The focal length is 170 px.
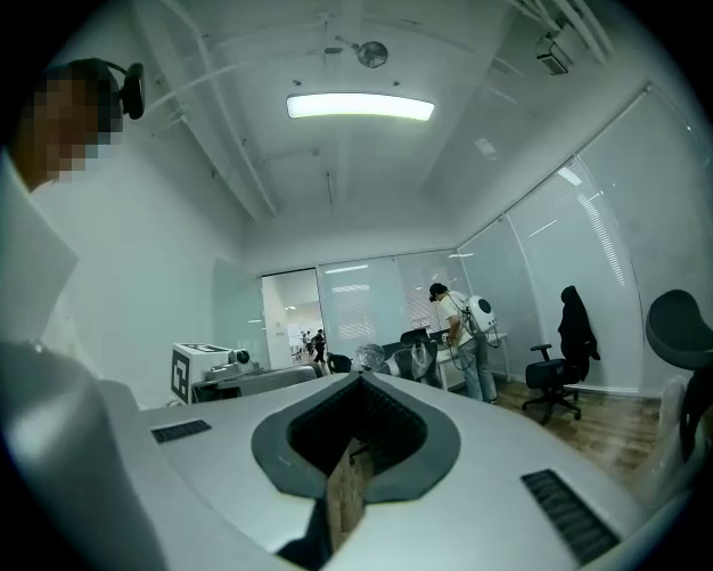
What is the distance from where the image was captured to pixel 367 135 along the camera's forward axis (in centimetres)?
189.1

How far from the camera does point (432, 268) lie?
274.7 centimetres

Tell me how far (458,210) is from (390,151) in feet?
4.994

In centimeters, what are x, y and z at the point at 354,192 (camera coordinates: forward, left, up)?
(288.0, 3.7, 167.5)

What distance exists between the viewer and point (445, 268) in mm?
2757

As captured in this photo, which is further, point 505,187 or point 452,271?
point 452,271

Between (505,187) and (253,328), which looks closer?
(505,187)

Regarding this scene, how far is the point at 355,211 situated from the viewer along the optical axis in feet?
9.527

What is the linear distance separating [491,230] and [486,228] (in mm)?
91

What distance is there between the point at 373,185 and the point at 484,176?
179.9 centimetres

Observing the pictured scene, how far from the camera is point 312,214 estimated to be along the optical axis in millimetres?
2856

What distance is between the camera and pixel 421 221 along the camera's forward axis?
2927 mm

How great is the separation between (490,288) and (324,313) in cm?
255.7

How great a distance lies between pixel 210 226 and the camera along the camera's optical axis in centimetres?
178.5

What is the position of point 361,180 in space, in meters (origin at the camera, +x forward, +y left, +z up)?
(2.660, -0.078, 1.770)

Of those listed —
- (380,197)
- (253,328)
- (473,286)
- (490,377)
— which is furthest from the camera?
(380,197)

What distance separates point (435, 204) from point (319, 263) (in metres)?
2.520

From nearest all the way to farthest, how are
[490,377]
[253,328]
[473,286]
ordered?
[490,377] < [253,328] < [473,286]

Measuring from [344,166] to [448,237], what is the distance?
2153 millimetres

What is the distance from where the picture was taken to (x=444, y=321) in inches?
99.82

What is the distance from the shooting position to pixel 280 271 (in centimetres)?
257.6

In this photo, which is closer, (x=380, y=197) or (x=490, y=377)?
(x=490, y=377)

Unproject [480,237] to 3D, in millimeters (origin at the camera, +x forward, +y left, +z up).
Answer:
(2285, -1913, 755)
